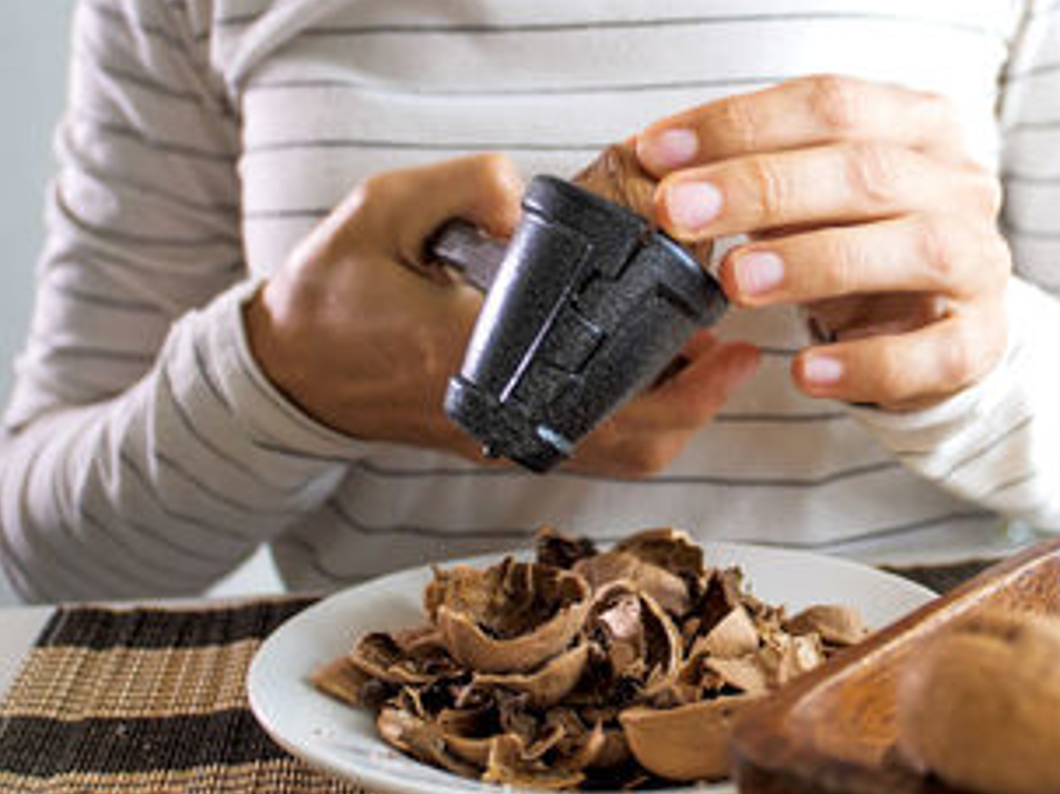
Question: I'd like the distance from the camera to the woven placemat at 169,722. (Unit: mm)
Answer: 732 millimetres

Question: Give me the depth of the wooden bowl at 858,694. (Unit: mm)
Answer: 557 millimetres

Question: Which one is deeper in the image, the pile of walnut shell at 585,662 or the spot at 425,106?
Answer: the spot at 425,106

Question: Out of the spot at 701,64 and the spot at 575,365, which is closer in?
Answer: the spot at 575,365

